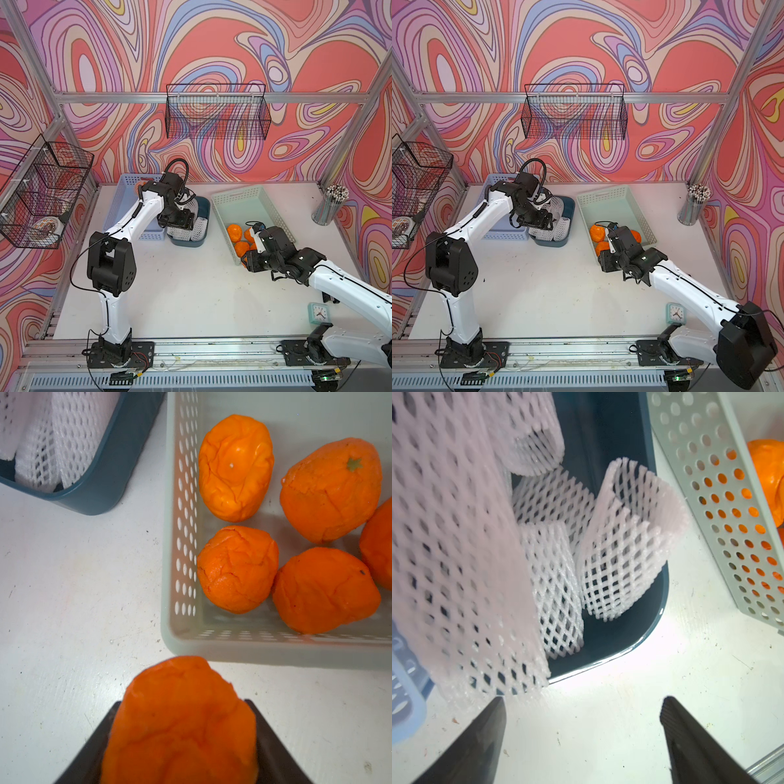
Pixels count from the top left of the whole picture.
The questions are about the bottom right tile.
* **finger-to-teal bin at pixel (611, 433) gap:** 18 cm
